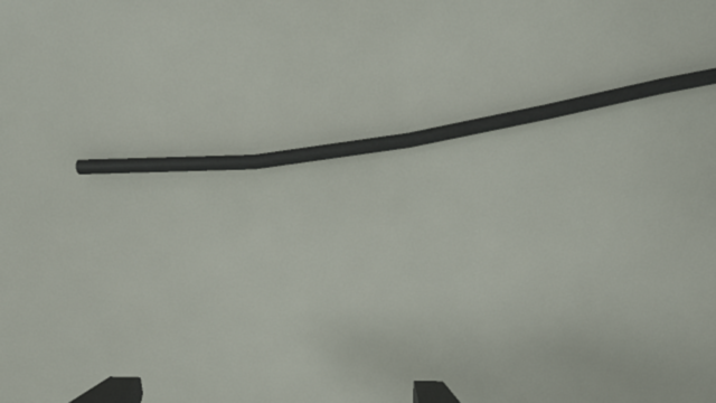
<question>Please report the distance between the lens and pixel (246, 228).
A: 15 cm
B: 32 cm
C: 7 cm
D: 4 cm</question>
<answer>A</answer>
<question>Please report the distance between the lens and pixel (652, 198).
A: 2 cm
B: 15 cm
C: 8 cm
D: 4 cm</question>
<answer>B</answer>
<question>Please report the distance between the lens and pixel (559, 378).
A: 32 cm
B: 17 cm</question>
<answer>B</answer>
